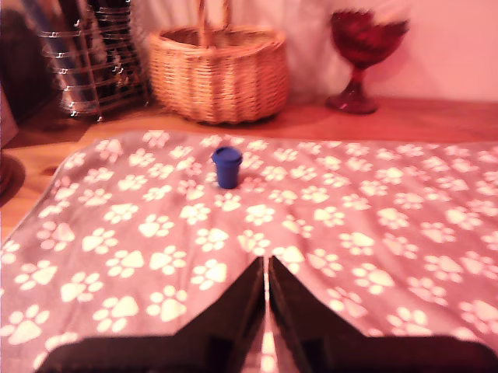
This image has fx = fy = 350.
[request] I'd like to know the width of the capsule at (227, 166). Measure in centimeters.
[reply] Maybe 2.6 centimeters.
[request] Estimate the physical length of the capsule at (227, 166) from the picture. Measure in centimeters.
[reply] About 4.9 centimeters, I think.
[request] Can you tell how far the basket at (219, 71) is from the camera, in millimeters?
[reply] The basket at (219, 71) sits about 494 millimeters away.
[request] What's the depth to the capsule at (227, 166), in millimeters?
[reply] Estimated at 393 millimeters.
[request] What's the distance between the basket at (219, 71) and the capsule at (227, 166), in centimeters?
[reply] Roughly 17.4 centimeters in a straight line.
